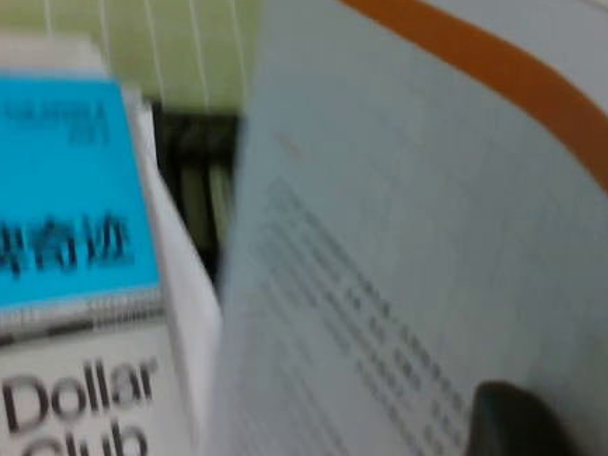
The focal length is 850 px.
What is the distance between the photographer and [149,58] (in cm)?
60.6

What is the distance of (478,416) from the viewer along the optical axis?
110mm

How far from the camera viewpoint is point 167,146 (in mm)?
558

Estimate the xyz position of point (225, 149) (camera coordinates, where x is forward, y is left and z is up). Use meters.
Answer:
(0.585, 0.055, 0.055)

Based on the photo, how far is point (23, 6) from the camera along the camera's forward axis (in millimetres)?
548

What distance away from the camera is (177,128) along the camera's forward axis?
570mm

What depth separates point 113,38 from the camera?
0.590m

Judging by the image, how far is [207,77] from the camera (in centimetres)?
63.8

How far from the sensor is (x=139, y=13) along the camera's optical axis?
0.610m

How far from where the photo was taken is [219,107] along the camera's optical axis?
637mm
